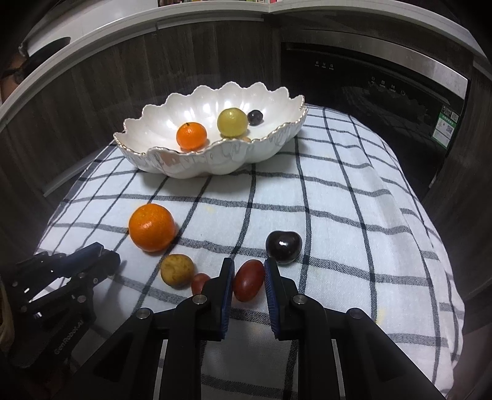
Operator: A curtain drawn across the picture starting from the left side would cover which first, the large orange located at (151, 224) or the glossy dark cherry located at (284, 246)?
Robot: the large orange
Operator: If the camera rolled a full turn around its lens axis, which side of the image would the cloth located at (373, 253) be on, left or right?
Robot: right
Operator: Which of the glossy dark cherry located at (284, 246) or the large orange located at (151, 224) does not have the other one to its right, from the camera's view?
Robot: the glossy dark cherry
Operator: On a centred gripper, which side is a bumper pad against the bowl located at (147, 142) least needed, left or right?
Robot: right
